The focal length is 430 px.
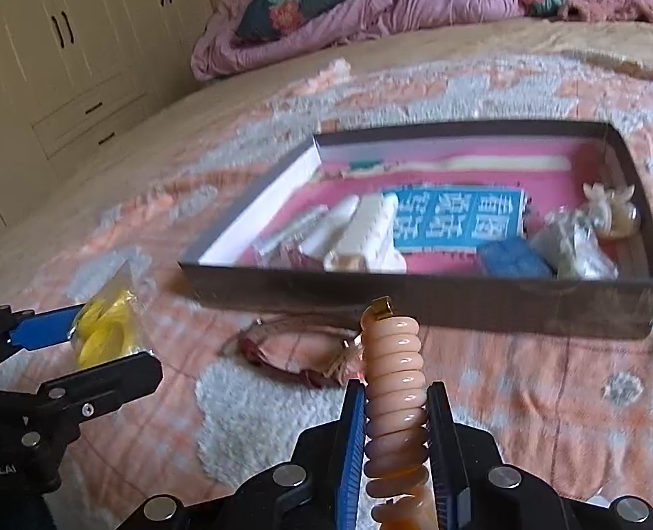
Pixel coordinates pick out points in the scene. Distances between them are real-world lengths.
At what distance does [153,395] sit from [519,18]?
1.55 metres

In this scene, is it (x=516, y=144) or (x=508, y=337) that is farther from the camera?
(x=516, y=144)

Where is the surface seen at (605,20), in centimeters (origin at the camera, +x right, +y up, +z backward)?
(83.4, 80.6, -95.6)

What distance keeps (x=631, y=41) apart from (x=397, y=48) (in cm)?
63.4

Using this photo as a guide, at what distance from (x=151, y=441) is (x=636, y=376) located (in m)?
0.27

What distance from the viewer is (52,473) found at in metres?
0.10

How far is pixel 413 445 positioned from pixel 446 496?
1.34 inches

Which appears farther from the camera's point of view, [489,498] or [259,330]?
[259,330]

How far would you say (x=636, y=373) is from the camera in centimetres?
15.5

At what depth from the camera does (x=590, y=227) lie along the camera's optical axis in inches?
7.89

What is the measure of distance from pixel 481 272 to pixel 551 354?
5.9 cm

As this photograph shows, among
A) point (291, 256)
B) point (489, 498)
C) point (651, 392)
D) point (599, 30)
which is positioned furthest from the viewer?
point (599, 30)

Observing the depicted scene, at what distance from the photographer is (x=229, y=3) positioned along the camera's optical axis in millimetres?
1635

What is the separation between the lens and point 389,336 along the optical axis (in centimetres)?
12.0

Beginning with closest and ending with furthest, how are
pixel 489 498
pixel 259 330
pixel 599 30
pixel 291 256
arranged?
1. pixel 489 498
2. pixel 259 330
3. pixel 291 256
4. pixel 599 30

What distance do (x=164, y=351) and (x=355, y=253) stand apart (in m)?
0.16

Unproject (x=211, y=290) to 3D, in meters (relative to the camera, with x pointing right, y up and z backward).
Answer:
(-0.083, -0.017, -0.295)

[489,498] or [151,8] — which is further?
[151,8]

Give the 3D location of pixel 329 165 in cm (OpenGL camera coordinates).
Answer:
(0.2, 10.7, -44.9)

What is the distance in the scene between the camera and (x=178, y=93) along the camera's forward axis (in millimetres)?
2520

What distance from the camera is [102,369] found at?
0.14 meters

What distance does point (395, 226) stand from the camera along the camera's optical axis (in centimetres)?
30.9

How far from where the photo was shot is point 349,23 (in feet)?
4.60
